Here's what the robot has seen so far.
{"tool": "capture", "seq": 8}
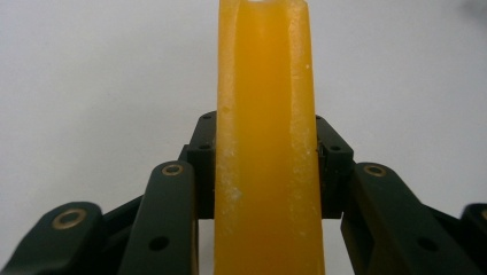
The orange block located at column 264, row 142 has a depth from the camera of 8.0 centimetres.
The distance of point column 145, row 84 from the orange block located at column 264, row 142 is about 14.0 centimetres.
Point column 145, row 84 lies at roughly 18.7 centimetres from the camera.
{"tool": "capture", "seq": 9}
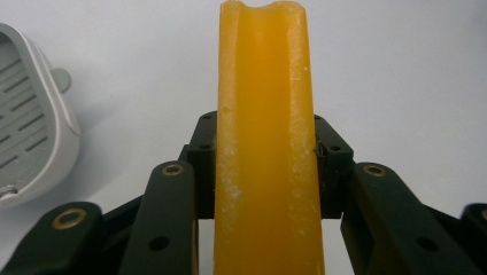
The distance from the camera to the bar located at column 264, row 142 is 8.0 centimetres.
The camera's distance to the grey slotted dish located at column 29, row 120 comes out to 16.7 centimetres.
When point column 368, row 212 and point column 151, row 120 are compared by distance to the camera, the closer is point column 368, row 212.
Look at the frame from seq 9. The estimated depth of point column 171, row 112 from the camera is 21.8 centimetres.
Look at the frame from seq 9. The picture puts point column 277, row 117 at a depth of 8.3 centimetres.
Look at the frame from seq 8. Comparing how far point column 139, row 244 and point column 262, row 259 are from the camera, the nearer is point column 139, row 244.
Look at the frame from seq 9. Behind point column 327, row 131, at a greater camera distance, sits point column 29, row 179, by 5.2 centimetres.
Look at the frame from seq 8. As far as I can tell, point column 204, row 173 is 8.3 centimetres from the camera.
